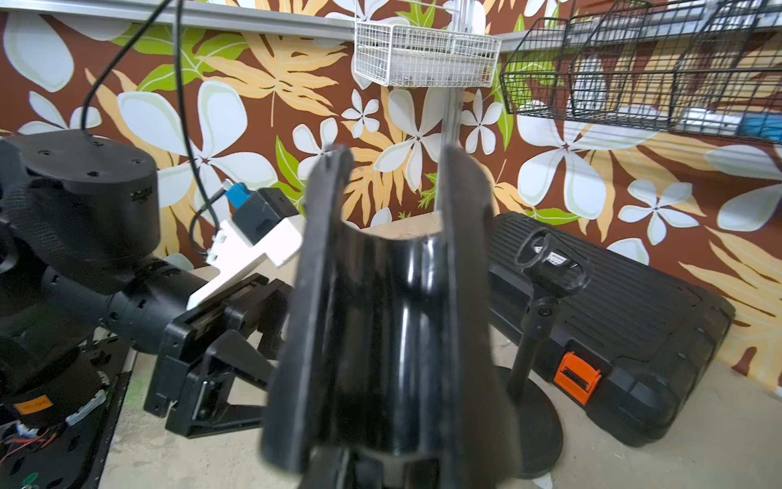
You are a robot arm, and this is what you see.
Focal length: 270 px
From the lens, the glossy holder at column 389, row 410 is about 58 millimetres away.
